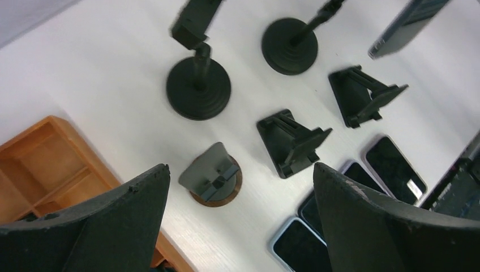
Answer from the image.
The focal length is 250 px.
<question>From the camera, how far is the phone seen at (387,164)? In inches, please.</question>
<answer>18.8 in</answer>
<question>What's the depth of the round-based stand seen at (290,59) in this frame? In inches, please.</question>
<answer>17.9 in</answer>
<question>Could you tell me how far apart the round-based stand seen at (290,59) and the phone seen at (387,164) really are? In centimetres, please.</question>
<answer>27.8 cm</answer>
